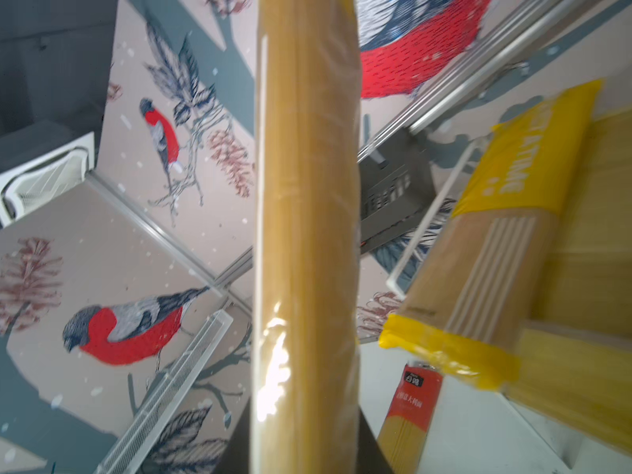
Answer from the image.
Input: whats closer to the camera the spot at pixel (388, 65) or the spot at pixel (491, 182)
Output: The spot at pixel (491, 182).
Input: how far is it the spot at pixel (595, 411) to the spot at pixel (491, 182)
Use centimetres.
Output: ~17.1 cm.
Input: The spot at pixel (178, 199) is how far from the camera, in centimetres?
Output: ~77.8 cm.
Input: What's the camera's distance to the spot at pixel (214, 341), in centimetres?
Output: ~81.4 cm.
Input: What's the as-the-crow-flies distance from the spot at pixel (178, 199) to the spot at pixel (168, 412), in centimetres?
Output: ~54.9 cm.
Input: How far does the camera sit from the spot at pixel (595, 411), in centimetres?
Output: ~12.7 cm.
